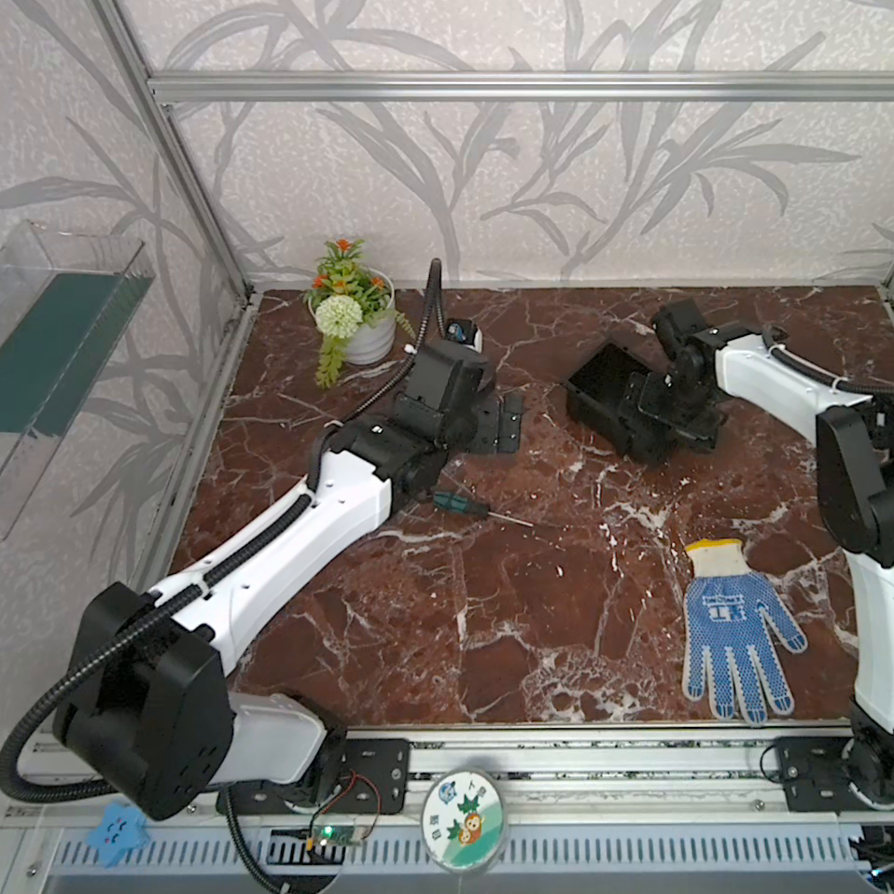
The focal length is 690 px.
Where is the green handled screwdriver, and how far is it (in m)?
(453, 500), 0.943 m
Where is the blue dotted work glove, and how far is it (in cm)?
(733, 614), 86.3 cm
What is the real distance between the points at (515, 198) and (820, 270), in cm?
58.6
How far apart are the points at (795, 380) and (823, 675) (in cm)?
41.0
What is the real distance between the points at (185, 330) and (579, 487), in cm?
68.0
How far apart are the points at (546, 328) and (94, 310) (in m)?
0.668
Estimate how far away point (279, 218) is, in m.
1.161
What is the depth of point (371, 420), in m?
0.609
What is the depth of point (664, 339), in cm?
88.1
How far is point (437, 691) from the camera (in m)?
0.812
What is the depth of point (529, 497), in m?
0.975
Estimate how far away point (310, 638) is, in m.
0.853
